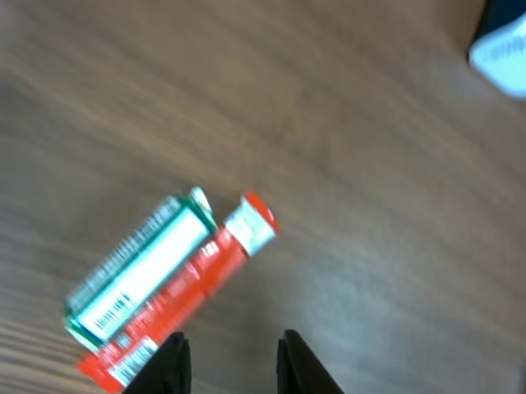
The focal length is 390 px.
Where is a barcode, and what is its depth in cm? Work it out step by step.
Location: (120, 369)
Edges: (117, 378), (154, 341)
Apparent span = √((154 - 117)² + (378 - 341)²) = 52 px
True span ≈ 3.1 cm
Depth = focal length · true span / apparent span = 390 · 3.1 / 52 = 23.2 cm
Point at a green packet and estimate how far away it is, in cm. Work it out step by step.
Location: (120, 285)
Edges: (72, 334), (206, 200)
Apparent span = √((206 - 72)² + (334 - 200)²) = 190 px
True span ≈ 10.0 cm
Depth = focal length · true span / apparent span = 390 · 10.0 / 190 = 20.5 cm
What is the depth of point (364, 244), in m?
0.314
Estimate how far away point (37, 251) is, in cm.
21.9
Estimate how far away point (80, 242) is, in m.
0.228
